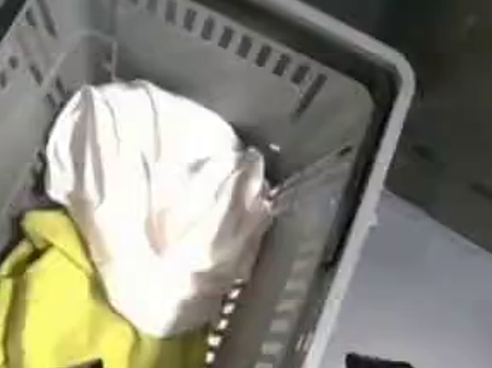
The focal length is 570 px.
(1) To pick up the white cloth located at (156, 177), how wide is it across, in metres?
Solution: My estimate is 0.222 m.
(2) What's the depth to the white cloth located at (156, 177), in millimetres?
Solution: 501 mm from the camera.
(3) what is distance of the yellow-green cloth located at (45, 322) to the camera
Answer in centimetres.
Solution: Somewhere near 49.2 cm.
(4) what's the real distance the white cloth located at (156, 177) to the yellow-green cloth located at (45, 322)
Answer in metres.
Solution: Estimated: 0.160 m.
